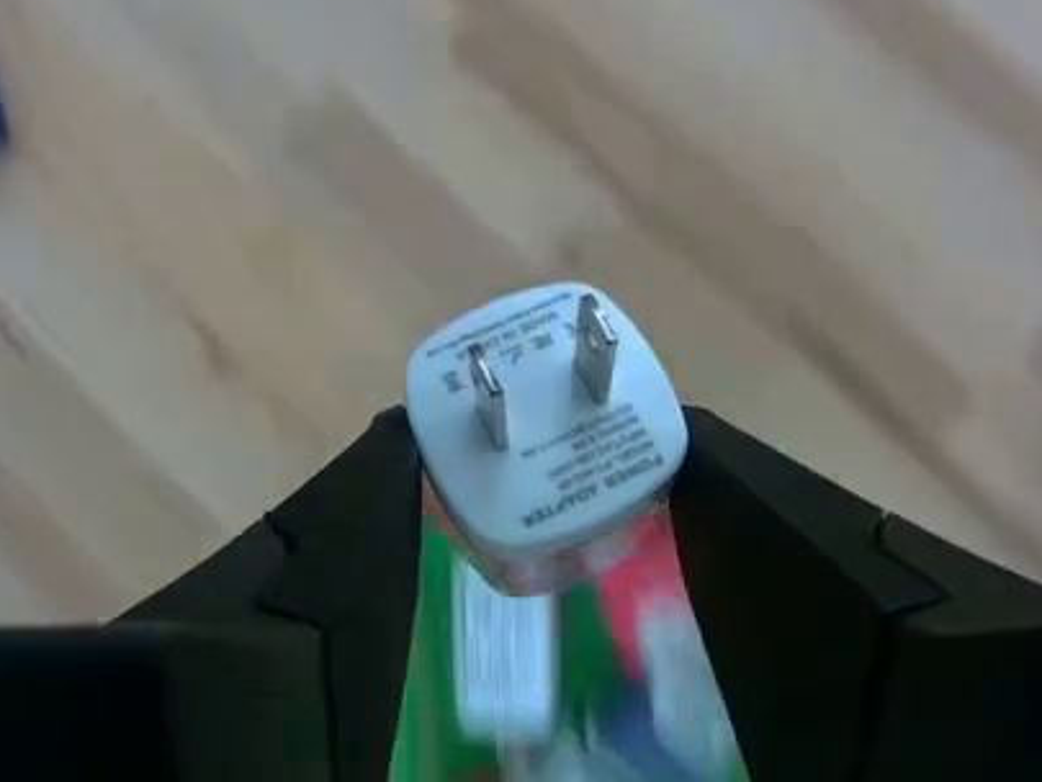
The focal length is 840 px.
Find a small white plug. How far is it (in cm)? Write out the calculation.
Position in the image: (549, 425)
Edge pixels: (486, 304), (614, 559)
Size in pixels = sqrt((614 - 486)^2 + (559 - 304)^2) = 285 px
Actual size: about 3.4 cm
Distance = focal length * actual size / size in pixels = 840 * 3.4 / 285 = 10.0 cm
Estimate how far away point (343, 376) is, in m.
0.269
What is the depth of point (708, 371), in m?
0.248
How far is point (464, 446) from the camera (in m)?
0.097
